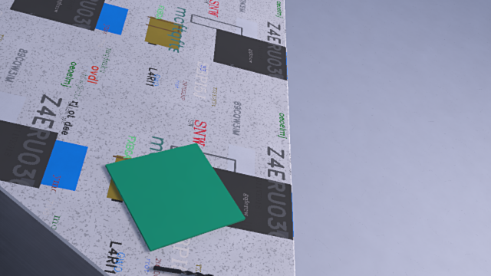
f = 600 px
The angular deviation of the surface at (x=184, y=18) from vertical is 90°.
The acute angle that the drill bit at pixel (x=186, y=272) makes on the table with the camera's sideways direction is 1°.
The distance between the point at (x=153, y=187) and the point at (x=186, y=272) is 9.8 cm.
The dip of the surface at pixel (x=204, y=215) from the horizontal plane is 0°.
